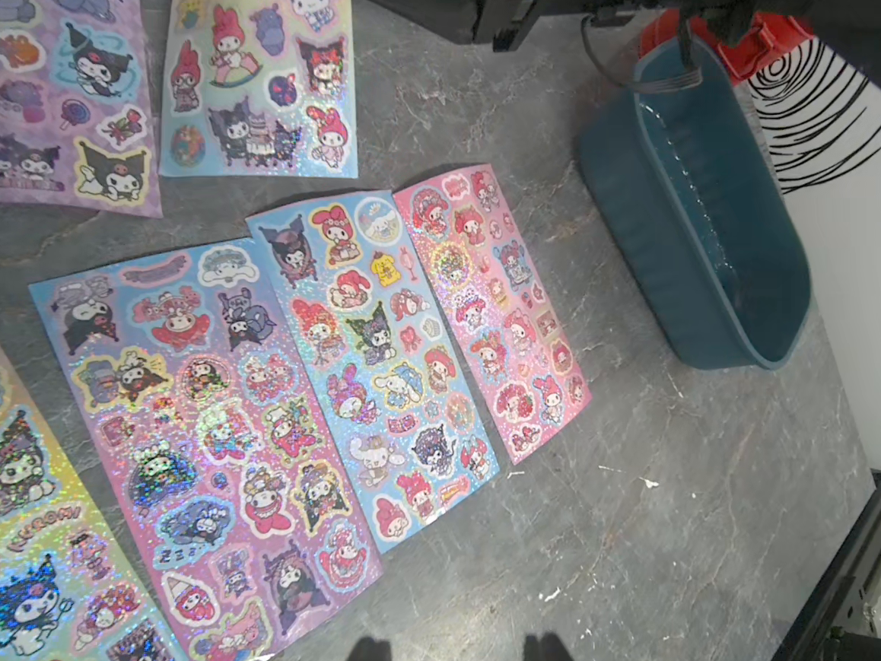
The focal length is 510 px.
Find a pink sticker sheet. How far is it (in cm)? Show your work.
Position in the image: (478, 265)
Opposite edges: (438, 175), (554, 434)
Span in the image = √((554 − 438)² + (434 − 175)²) = 284 px
Real span ≈ 17.0 cm
Distance from the camera = focal length × real span ÷ span in the image = 510 × 17.0 ÷ 284 = 30.5 cm
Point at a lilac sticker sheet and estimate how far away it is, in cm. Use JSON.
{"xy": [1, 5], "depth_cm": 20.5}
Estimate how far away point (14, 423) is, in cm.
18.6
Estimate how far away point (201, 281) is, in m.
0.230
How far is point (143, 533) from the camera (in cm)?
20.3
